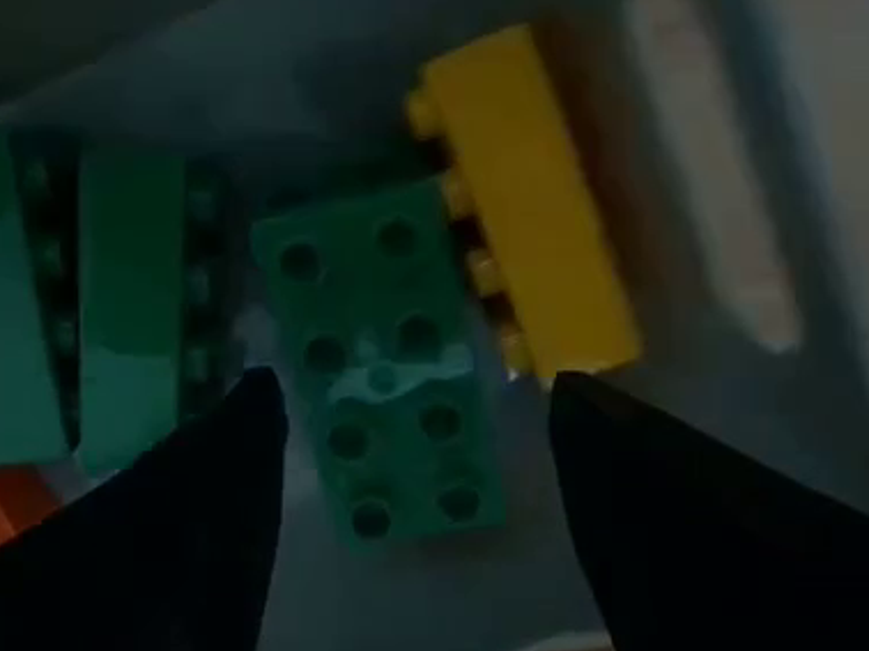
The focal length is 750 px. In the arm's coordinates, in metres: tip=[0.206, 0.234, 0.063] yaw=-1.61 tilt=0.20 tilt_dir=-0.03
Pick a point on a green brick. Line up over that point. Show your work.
Green brick: at (366, 295)
Going straight down, the gripper lands at: (419, 380)
Error right in the picture ≈ -0.010 m
Error up in the picture ≈ 0.015 m
Picture right, in the arm's axes = (cos(yaw), sin(yaw)) = (cos(-1.61), sin(-1.61)) = (-0.039, -0.999)
Picture up, in the arm's axes = (-sin(yaw), cos(yaw)) = (0.999, -0.039)
Move = error right · picture right + error up · picture up = -0.010 · (-0.039, -0.999) + 0.015 · (0.999, -0.039) = (0.015, 0.009) m
Target = tip + move = (0.206, 0.234) + (0.015, 0.009) = (0.221, 0.243) m
Distance to move = √(0.015² + 0.009²) = 0.017 m
Already lined up (within 0.02 m)? 0.017 < 0.02, so yes
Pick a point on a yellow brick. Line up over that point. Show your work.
Yellow brick: at (483, 102)
Going straight down, the gripper lands at: (419, 380)
Error right in the picture ≈ 0.011 m
Error up in the picture ≈ 0.046 m
Picture right, in the arm's axes = (cos(yaw), sin(yaw)) = (cos(-1.61), sin(-1.61)) = (-0.039, -0.999)
Picture up, in the arm's axes = (-sin(yaw), cos(yaw)) = (0.999, -0.039)
Move = error right · picture right + error up · picture up = 0.011 · (-0.039, -0.999) + 0.046 · (0.999, -0.039) = (0.046, -0.013) m
Target = tip + move = (0.206, 0.234) + (0.046, -0.013) = (0.252, 0.221) m
Distance to move = √(0.046² + (-0.013)²) = 0.048 m
Already lined up (within 0.02 m)? 0.048 ≥ 0.02, so no
